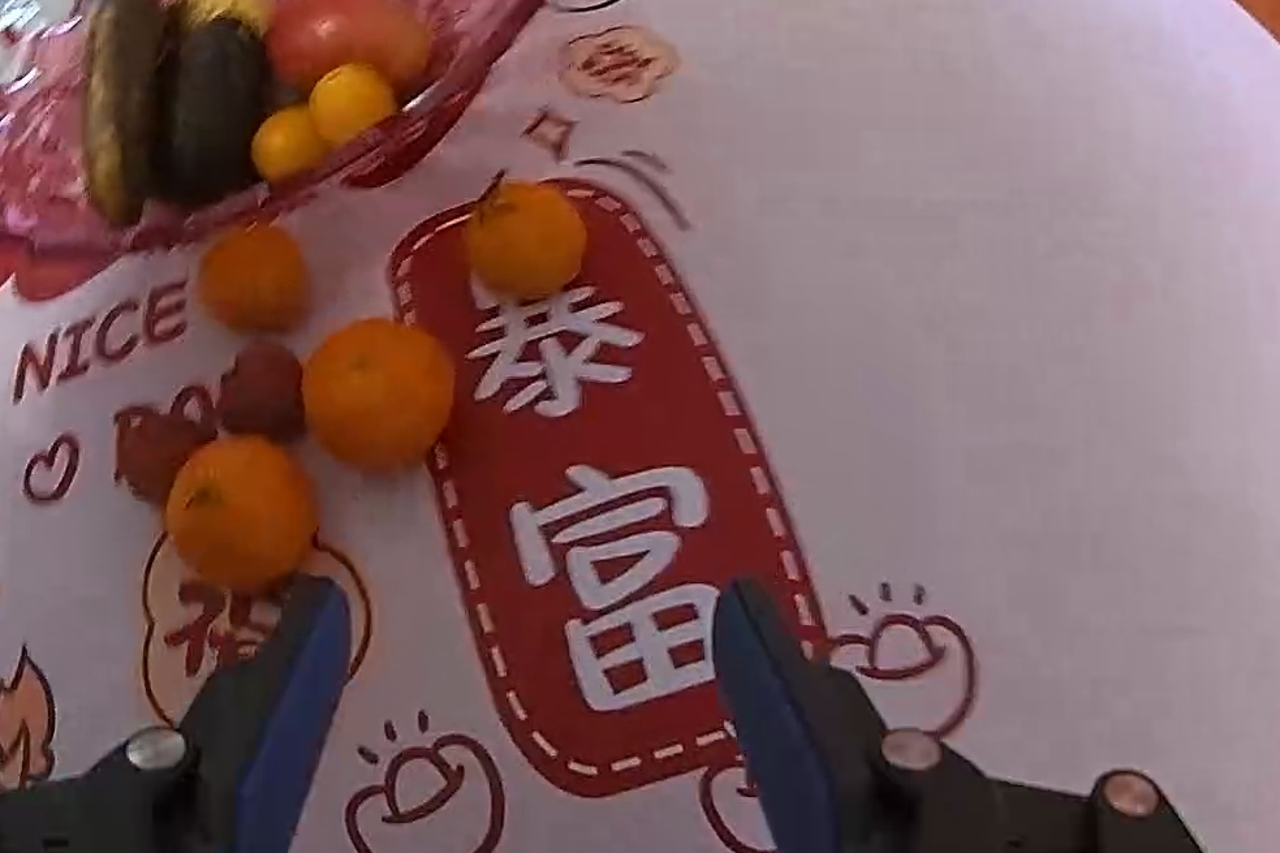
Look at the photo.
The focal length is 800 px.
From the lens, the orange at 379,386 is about 22.0 centimetres away.
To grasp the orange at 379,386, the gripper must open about 4.4 centimetres.
